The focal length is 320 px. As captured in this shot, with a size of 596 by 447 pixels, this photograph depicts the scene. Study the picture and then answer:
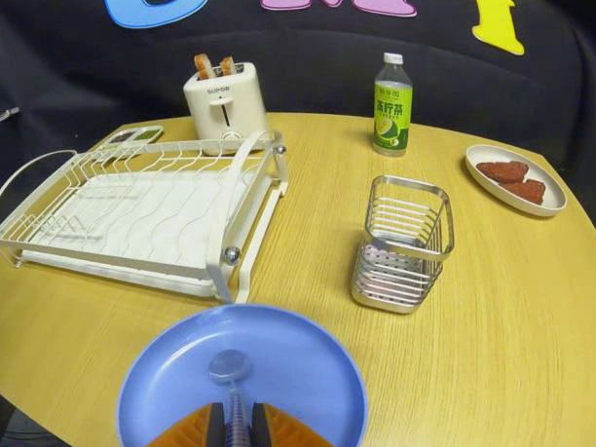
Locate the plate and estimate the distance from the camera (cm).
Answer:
(293, 362), 23.5 cm

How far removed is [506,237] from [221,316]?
1.214 feet

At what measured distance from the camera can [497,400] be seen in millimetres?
194

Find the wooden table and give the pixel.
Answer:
(516, 359)

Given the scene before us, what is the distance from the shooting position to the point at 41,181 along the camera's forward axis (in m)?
0.81

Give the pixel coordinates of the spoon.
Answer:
(234,407)

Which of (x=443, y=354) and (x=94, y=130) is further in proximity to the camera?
(x=94, y=130)

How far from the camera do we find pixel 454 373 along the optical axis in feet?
0.73

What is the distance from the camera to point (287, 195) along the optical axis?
17.45 inches

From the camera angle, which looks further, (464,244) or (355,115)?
(355,115)

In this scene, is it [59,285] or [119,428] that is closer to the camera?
[119,428]

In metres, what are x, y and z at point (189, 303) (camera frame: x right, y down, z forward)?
(-0.108, 0.090, 0.296)

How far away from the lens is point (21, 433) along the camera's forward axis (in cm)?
65.9

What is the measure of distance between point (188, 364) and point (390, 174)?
0.41m

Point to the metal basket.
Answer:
(404, 242)

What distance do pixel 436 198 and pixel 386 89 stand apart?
204 mm

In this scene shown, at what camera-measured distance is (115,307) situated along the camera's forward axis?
29.4cm

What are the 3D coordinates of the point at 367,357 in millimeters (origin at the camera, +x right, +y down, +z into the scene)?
(63, 125, 242)

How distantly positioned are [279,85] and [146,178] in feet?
1.47

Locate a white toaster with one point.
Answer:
[223,100]

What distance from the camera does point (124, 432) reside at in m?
0.16

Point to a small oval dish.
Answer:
[516, 180]

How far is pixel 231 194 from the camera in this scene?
0.24 meters
